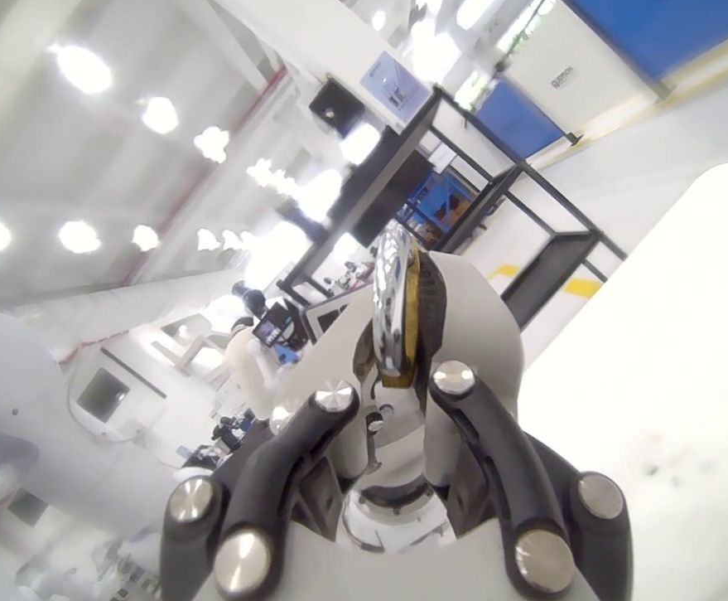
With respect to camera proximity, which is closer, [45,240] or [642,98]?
[642,98]

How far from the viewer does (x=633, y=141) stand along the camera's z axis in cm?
240.8

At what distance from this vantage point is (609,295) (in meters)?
0.548

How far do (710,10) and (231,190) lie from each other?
5487 mm

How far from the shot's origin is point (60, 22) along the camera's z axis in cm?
268.5

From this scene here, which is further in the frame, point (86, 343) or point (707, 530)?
point (86, 343)

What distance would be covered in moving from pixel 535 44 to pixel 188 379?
18.982ft

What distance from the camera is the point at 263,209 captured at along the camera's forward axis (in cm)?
603.6

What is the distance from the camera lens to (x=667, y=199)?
168.1cm

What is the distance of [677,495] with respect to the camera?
289 millimetres

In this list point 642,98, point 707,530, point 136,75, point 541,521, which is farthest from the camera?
point 136,75

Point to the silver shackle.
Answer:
(389,286)

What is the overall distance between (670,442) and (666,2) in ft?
8.774

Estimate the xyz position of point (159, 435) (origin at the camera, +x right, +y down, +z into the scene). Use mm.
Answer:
(-2704, 1767, 5569)

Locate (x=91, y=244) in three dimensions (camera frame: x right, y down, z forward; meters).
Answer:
(-3.248, -0.691, 4.996)

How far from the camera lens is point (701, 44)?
6.213ft

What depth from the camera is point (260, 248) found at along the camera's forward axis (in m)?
6.238

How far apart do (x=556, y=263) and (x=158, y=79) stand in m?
4.402
